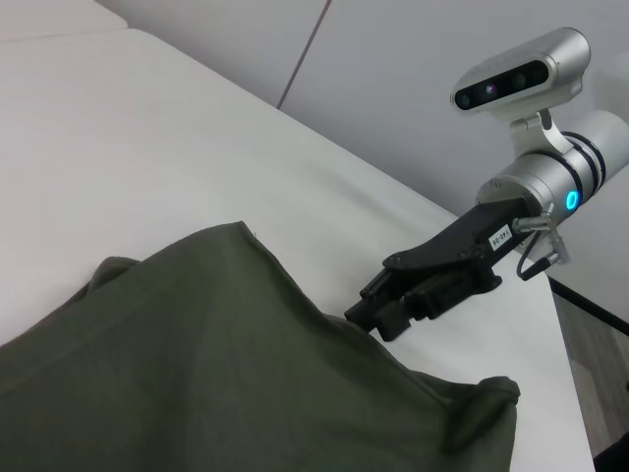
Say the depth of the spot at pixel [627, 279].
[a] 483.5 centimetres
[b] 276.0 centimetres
b
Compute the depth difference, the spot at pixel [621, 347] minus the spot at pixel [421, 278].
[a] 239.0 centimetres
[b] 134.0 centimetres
a
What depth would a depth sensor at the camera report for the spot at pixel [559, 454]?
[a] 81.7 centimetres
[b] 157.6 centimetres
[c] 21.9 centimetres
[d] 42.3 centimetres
d
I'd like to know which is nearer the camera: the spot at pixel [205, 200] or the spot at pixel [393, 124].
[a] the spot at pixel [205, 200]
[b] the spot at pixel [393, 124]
a
